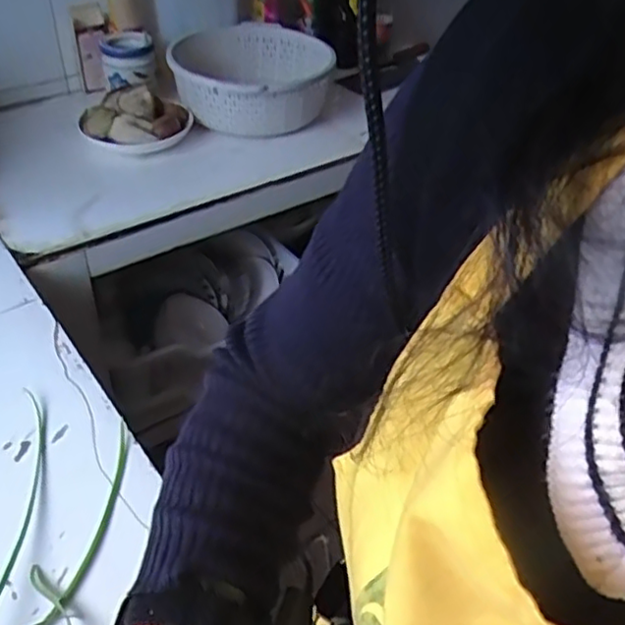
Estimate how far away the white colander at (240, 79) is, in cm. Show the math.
Opposite edges: (166, 62), (335, 62)
True size ≈ 30.8 cm
Size in the image = 335 - 166 = 169 px
Focal length ≈ 670 px
Distance from the camera = focal length · true size / size in the image = 670 · 30.8 / 169 = 122.1 cm
